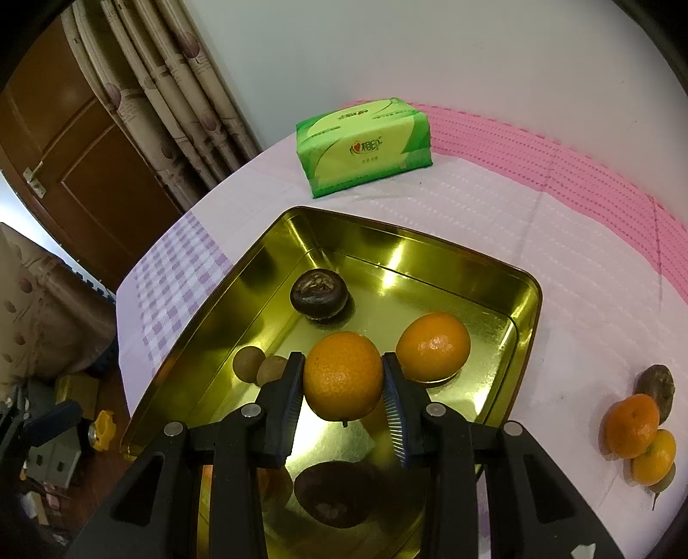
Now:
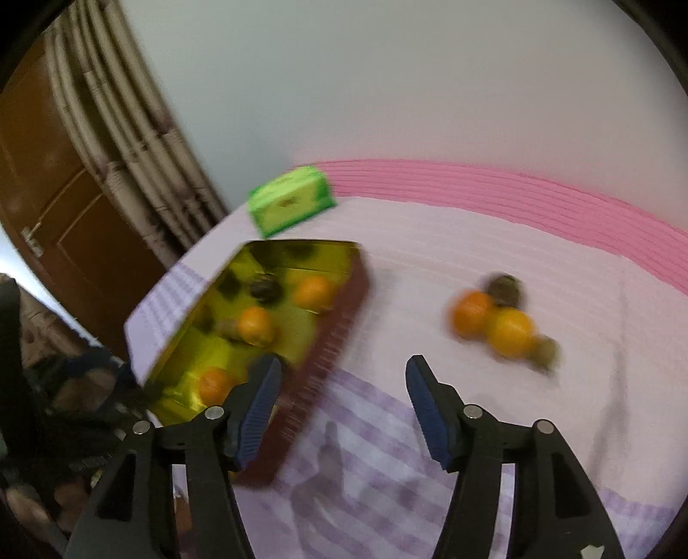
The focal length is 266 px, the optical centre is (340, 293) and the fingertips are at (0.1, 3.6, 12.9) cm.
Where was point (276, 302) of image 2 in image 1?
[339, 320]
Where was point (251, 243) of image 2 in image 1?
[301, 211]
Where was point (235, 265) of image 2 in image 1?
[272, 241]
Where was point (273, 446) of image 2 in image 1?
out of view
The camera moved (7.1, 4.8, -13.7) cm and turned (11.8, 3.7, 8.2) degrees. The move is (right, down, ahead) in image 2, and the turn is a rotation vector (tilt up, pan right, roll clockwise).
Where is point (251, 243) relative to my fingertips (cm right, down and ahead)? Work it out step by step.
Match in image 1: (301, 211)
Lens distortion: small
With the camera's turn undone = (301, 211) rotated by (-11.8, -3.7, -8.2) degrees = (278, 275)
Shift in y = 275 − 243 = 32 px
Pixels from centre = 275 − 293 = -18 px
Depth = (focal length × move down − pixels from centre × move ahead) / shift = (266 × 4.8 − (-18) × (-13.7)) / 32 = (1276.8 − 246.6) / 32 = 1030.2 / 32 = 32.2 cm
Right of the camera ≈ -11.3 cm
Down from the camera ≈ -6.3 cm
Offset = (right, down, depth) − fingertips = (-11.3, -6.3, 32.2) − (0.1, 3.6, 12.9) = (-11.4, -9.9, 19.3) cm
If I closed now, would that point be between the fingertips? no
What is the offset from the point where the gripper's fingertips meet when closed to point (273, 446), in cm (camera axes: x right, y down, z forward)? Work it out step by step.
Match in image 1: out of view, so can't triangulate
Depth by eye ≈ 16.2 cm
Right of the camera ≈ -4.7 cm
Down from the camera ≈ 10.9 cm
Offset = (right, down, depth) − fingertips = (-4.7, 10.9, 16.2) − (0.1, 3.6, 12.9) = (-4.8, 7.3, 3.3) cm
If I closed now, would that point be between the fingertips? no
